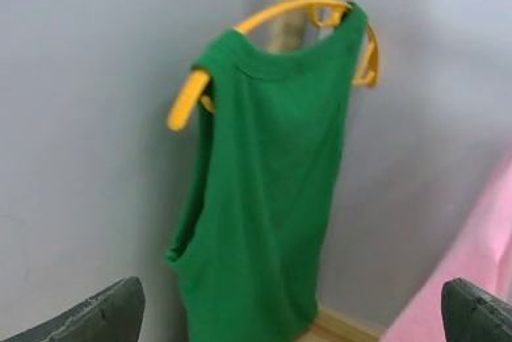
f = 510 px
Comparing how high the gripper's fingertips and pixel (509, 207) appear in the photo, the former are lower.
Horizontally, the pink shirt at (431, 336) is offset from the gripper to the right.
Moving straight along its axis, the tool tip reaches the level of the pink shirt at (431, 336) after 3.2 in.
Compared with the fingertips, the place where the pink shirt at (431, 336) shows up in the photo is lower.
